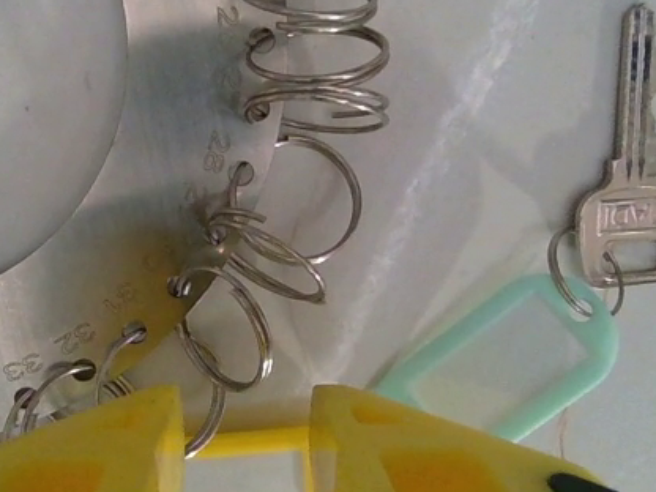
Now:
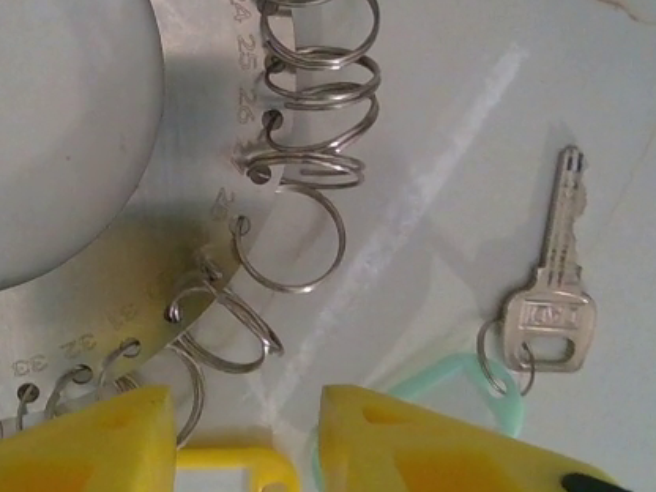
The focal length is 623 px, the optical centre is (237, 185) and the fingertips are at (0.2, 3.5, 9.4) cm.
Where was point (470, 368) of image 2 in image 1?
[544, 290]
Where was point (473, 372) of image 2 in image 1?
[549, 295]
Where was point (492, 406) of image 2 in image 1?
[576, 331]
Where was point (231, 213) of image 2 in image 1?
[228, 160]
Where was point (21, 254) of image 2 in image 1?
out of view
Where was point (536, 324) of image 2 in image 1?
[618, 228]
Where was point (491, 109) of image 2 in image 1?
out of view
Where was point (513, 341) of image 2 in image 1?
[592, 252]
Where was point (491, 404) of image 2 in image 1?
[574, 330]
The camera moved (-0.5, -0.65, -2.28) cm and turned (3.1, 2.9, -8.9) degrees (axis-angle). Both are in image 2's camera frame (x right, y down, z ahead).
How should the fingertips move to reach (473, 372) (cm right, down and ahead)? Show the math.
Match in image 1: (549, 295)
Lens distortion: small
With the camera's turn undone = (549, 295) rotated by (-3.1, -2.9, 8.9) degrees = (491, 371)
Disparity in x = 491 - 473 = 18 px
Pixels from centre = 491 - 237 = 254 px
Depth = (focal length × move right - pixels from centre × move ahead) / disparity = (623 × (-0.5) - 254 × (-2.28)) / 18 = (-311.5 - (-579.12)) / 18 = 267.62 / 18 = 14.9 cm
Right of the camera = (x - centre x) × depth / focal length = (473 - 237) × 14.9 / 623 = 5.6 cm
Down from the camera = (y - centre y) × depth / focal length = (372 - 185) × 14.9 / 623 = 4.5 cm
Offset = (right, down, depth) - fingertips = (5.6, 4.5, 14.9) - (0.2, 3.5, 9.4) = (5.4, 1.0, 5.5) cm
If I closed now, would that point be between the fingertips? no
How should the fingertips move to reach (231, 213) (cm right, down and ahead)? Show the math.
Match in image 1: (228, 160)
Lens distortion: small
With the camera's turn undone = (228, 160) rotated by (-3.1, -2.9, 8.9) degrees = (198, 190)
Disparity in x = 198 - 231 = -33 px
Pixels from centre = 198 - 237 = -39 px
Depth = (focal length × move right - pixels from centre × move ahead) / disparity = (623 × (-0.5) - (-39) × (-2.28)) / (-33) = (-311.5 - 88.92) / (-33) = -400.42 / (-33) = 12.1 cm
Right of the camera = (x - centre x) × depth / focal length = (231 - 237) × 12.1 / 623 = -0.1 cm
Down from the camera = (y - centre y) × depth / focal length = (213 - 185) × 12.1 / 623 = 0.5 cm
Offset = (right, down, depth) - fingertips = (-0.1, 0.5, 12.1) - (0.2, 3.5, 9.4) = (-0.3, -3.0, 2.7) cm
If I closed now, would that point be between the fingertips? no
